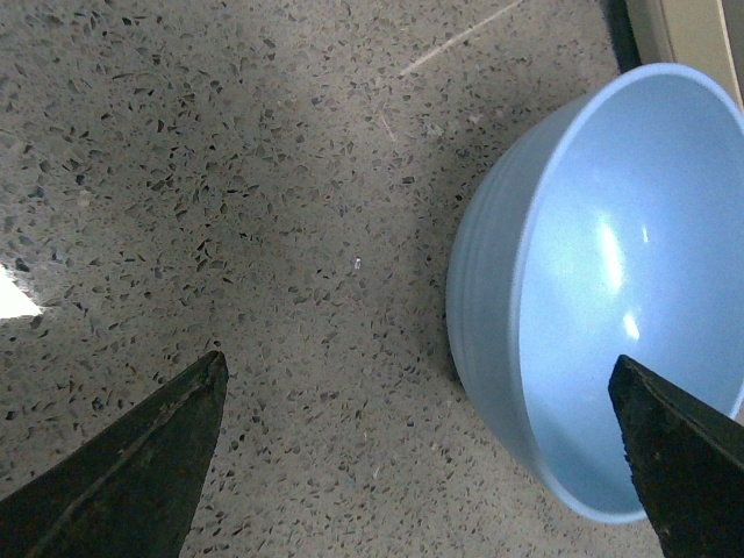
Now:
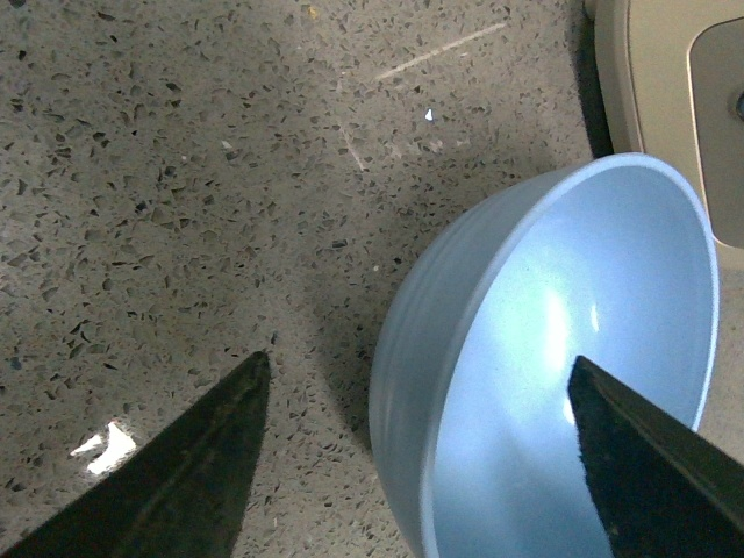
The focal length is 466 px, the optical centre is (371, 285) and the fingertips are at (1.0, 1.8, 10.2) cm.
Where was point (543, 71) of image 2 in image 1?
[577, 24]
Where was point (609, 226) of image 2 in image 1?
[646, 143]
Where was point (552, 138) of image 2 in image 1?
[590, 87]
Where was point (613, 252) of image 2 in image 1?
[653, 168]
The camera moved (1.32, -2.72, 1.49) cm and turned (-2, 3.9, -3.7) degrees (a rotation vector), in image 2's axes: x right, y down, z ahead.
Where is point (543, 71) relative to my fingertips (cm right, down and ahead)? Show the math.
Same point in image 1: (577, 24)
Lens distortion: small
Corrected for the turn = (577, 24) rotated by (2, -3.9, 3.7) degrees = (560, 23)
Disparity in y = 23 - 71 = -48 px
Pixels from centre = 23 - 285 = -262 px
Depth = (focal length * move down - pixels from centre * move ahead) / disparity = (466 * (-2.72) - (-262) * 1.49) / (-48) = (-1267.52 - (-390.38)) / (-48) = -877.14 / (-48) = 18.3 cm
Right of the camera = (x - centre x) * depth / focal length = (543 - 371) * 18.3 / 466 = 6.8 cm
Down from the camera = (y - centre y) * depth / focal length = (71 - 285) * 18.3 / 466 = -8.4 cm
Offset = (right, down, depth) - fingertips = (6.8, -8.4, 18.3) - (1.0, 1.8, 10.2) = (5.8, -10.2, 8.1) cm
If I closed now, would that point be between the fingertips? no
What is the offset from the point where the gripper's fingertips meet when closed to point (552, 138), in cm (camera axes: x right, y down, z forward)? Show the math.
Same point in image 1: (590, 87)
Lens distortion: small
Corrected for the turn = (590, 87) rotated by (2, -3.9, 3.7) degrees = (568, 87)
Disparity in y = 87 - 138 = -51 px
Pixels from centre = 87 - 285 = -198 px
Depth = (focal length * move down - pixels from centre * move ahead) / disparity = (466 * (-2.72) - (-198) * 1.49) / (-51) = (-1267.52 - (-295.02)) / (-51) = -972.5 / (-51) = 19.1 cm
Right of the camera = (x - centre x) * depth / focal length = (552 - 371) * 19.1 / 466 = 7.4 cm
Down from the camera = (y - centre y) * depth / focal length = (138 - 285) * 19.1 / 466 = -6.0 cm
Offset = (right, down, depth) - fingertips = (7.4, -6.0, 19.1) - (1.0, 1.8, 10.2) = (6.4, -7.8, 8.9) cm
If I closed now, would that point be between the fingertips? no
